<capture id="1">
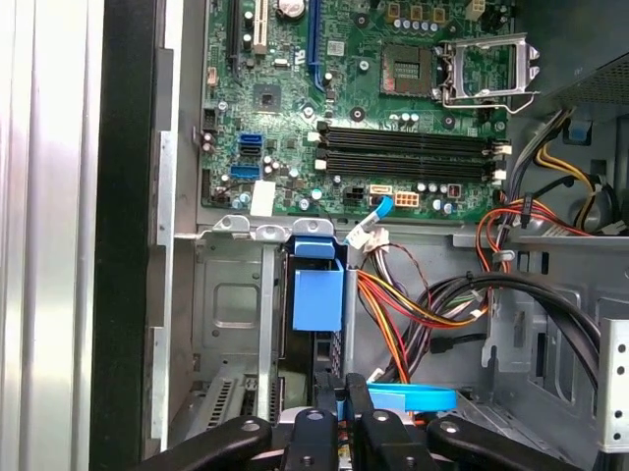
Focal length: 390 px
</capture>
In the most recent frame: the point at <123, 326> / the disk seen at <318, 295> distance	7.8 centimetres
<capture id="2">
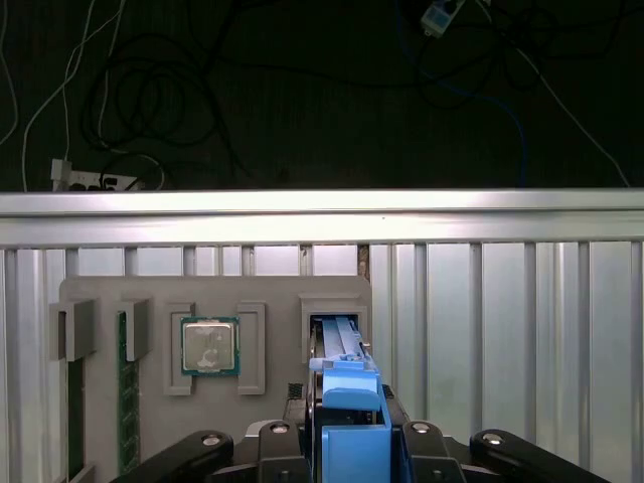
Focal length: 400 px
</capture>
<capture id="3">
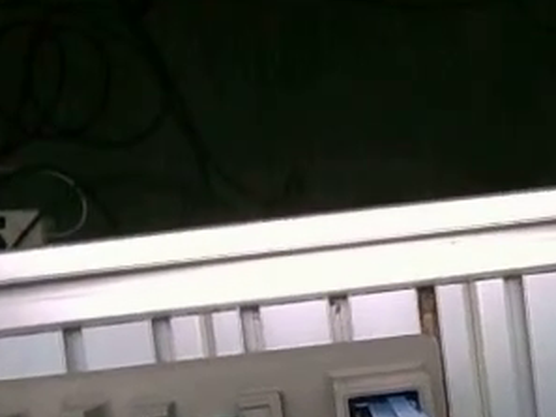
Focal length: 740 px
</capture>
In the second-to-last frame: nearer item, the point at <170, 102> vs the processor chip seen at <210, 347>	the processor chip seen at <210, 347>
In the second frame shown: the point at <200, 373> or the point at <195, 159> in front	the point at <200, 373>
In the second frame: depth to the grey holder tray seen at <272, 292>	26.6 centimetres
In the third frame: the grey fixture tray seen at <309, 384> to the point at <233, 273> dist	6.0 centimetres
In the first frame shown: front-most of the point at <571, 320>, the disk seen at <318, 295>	the disk seen at <318, 295>
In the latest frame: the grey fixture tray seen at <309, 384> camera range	31.9 centimetres
